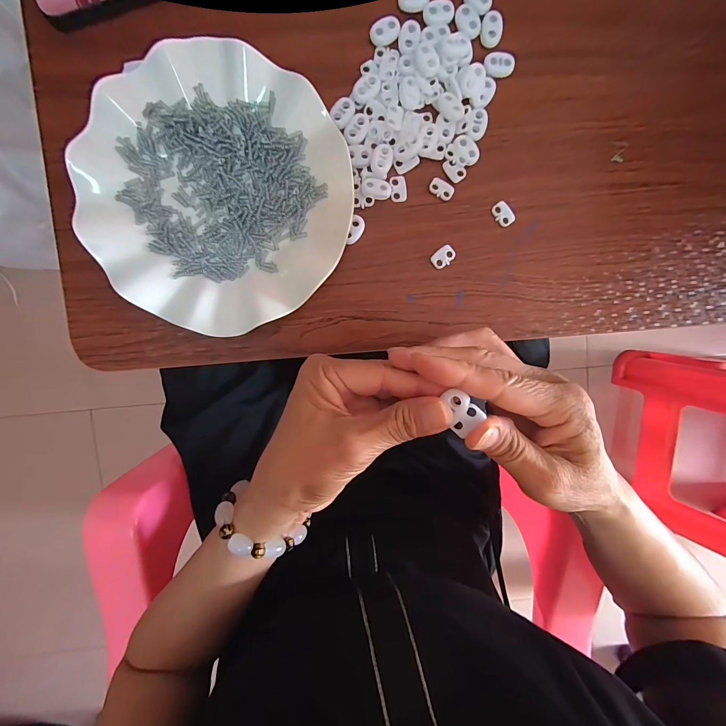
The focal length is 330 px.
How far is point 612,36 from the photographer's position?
258mm

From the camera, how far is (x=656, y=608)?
269 millimetres

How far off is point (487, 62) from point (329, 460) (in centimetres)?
30.4

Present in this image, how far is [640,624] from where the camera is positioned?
28.8cm

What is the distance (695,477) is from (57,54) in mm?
1428

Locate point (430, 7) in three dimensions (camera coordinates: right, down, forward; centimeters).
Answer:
(4.9, -25.8, 24.1)

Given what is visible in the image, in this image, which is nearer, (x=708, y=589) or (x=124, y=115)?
(x=124, y=115)

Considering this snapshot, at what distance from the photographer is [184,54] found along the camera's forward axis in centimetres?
22.3

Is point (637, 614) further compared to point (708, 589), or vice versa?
point (637, 614)

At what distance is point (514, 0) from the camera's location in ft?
0.802

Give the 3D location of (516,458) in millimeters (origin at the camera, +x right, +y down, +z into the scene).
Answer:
(81, 50, 175)

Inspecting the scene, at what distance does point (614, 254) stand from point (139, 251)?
365 mm

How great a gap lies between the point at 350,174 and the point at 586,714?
1.070 ft

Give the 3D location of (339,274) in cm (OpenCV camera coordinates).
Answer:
(-1.9, -7.0, 26.1)

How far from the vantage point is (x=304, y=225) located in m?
0.246

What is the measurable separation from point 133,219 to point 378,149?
185 mm

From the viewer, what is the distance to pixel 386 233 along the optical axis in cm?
25.9

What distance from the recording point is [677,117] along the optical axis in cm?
26.5

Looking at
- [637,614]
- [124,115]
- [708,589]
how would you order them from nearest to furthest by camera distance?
[124,115], [708,589], [637,614]

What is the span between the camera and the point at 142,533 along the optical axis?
0.305 meters

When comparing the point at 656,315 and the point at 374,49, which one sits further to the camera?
the point at 656,315

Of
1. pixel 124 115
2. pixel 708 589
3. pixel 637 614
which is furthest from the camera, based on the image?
pixel 637 614

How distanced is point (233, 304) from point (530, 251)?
234 mm
